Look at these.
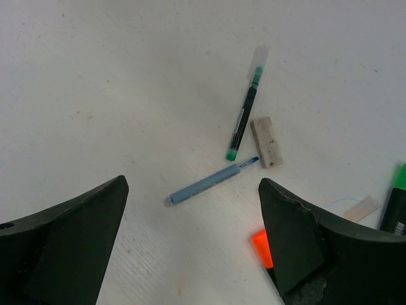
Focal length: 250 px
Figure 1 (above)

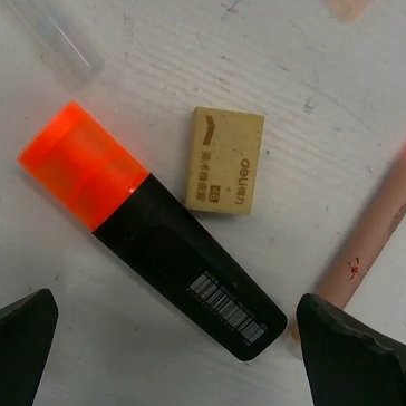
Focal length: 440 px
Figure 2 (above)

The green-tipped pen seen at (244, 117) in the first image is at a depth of 272 mm.
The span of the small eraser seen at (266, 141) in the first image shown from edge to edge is 21 mm.
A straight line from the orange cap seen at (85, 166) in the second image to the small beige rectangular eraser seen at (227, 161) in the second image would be 44 mm long.
